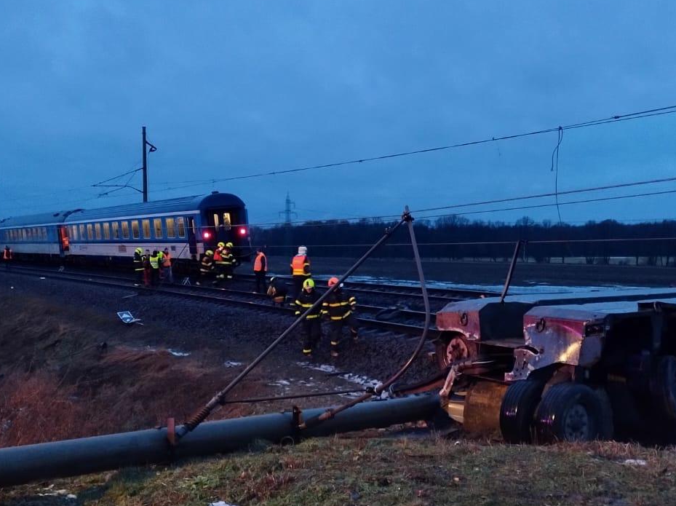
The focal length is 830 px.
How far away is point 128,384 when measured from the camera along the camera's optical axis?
52.0ft

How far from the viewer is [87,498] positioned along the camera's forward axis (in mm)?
5616

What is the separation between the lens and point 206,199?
99.0 feet

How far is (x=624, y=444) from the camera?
722cm

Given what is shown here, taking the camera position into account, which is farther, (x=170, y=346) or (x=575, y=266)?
(x=575, y=266)

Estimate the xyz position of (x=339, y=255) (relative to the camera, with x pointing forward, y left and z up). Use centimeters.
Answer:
(4771, -10, -14)

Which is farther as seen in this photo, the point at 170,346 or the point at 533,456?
the point at 170,346

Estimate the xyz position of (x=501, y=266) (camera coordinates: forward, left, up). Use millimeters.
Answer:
(35343, -7052, -573)

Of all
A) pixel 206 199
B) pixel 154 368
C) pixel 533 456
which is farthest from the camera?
pixel 206 199

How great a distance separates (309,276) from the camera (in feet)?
54.0

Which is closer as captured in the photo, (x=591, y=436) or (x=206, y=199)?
(x=591, y=436)

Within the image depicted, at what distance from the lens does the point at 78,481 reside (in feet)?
19.7

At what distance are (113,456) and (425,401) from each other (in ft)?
13.4

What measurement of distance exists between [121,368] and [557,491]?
1320cm

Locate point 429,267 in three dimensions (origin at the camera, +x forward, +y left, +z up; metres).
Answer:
(37.53, -4.19, -0.67)

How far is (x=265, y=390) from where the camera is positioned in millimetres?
12732

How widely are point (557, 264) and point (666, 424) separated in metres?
28.6

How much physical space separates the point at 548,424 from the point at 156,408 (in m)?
7.74

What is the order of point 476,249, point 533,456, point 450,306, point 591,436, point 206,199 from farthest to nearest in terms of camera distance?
point 476,249
point 206,199
point 450,306
point 591,436
point 533,456

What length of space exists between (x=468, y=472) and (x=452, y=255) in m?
38.4

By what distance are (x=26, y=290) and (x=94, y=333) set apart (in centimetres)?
1123

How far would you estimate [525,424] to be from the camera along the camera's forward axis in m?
8.12

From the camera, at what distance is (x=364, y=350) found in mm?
14724
